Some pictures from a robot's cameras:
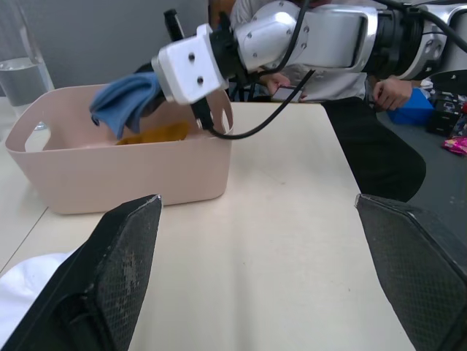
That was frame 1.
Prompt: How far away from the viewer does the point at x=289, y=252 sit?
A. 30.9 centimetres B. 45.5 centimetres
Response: A

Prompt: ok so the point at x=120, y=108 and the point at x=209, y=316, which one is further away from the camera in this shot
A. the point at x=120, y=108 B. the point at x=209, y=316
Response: A

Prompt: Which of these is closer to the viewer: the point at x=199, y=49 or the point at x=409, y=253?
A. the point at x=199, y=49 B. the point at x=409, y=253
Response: B

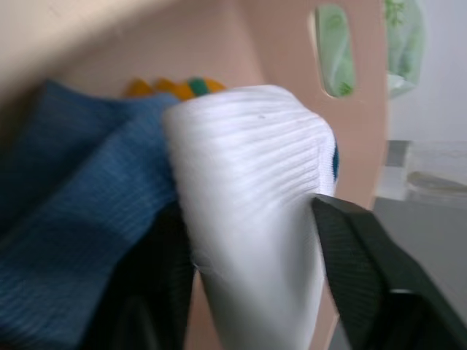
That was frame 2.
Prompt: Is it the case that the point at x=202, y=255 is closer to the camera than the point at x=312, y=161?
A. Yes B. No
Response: A

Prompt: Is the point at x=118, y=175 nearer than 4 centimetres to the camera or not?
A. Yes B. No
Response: B

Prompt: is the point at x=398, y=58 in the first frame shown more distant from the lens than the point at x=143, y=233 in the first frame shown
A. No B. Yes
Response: B

